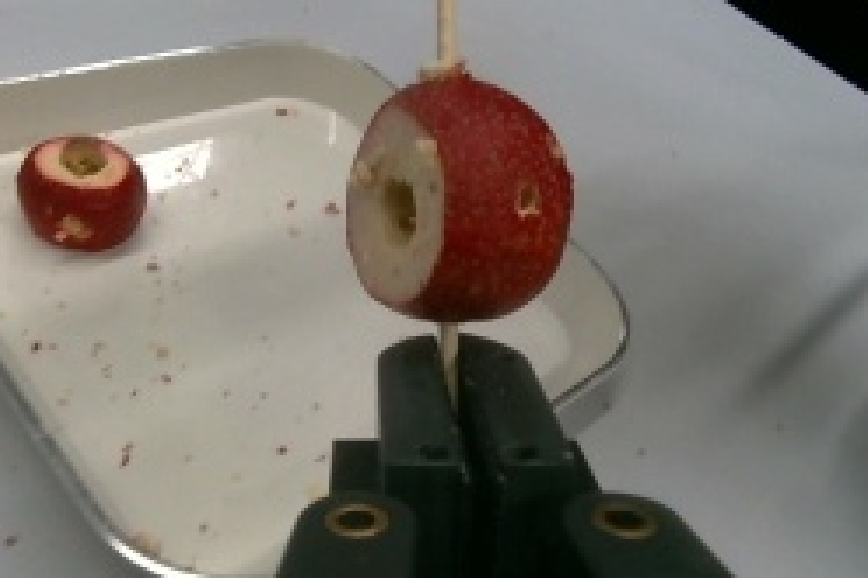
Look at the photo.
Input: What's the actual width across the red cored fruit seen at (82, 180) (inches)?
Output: About 1 inch, judging by the image.
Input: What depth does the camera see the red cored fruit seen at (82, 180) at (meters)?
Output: It's about 0.18 meters away.
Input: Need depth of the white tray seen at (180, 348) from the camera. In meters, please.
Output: 0.18 meters from the camera.
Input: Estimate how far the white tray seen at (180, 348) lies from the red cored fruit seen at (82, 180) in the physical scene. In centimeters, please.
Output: I get 5 centimeters.
